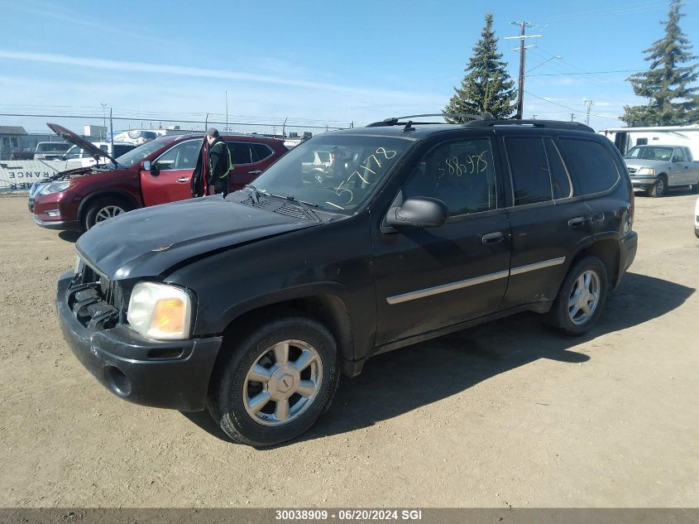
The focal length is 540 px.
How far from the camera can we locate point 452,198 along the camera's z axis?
382cm

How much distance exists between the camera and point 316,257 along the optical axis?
309 cm

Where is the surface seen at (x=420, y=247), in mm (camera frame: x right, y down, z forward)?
(461, -91, 3518)

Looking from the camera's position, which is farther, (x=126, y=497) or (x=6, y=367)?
(x=6, y=367)

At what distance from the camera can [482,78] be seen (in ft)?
118

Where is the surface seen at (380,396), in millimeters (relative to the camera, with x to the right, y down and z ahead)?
(218, 935, 3762)

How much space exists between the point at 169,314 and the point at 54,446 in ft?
3.75

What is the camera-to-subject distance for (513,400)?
376 centimetres

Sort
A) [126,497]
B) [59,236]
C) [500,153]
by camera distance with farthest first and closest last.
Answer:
[59,236]
[500,153]
[126,497]

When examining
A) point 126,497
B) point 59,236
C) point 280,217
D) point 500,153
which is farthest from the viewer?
point 59,236

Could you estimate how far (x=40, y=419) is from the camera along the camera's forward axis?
3.32 metres

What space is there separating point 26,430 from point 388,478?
7.04 ft

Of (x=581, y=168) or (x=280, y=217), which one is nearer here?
(x=280, y=217)

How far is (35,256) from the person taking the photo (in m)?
7.37

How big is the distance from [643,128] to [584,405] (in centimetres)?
2581

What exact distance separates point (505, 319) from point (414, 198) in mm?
2588

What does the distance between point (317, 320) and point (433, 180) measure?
131 centimetres

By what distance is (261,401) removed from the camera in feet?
9.91

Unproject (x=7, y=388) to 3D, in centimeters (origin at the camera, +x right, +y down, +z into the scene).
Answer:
(-231, 85, 366)

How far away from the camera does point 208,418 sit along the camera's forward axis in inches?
135

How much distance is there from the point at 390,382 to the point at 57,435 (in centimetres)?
218

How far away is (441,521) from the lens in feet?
8.47

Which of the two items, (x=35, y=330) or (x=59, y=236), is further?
(x=59, y=236)
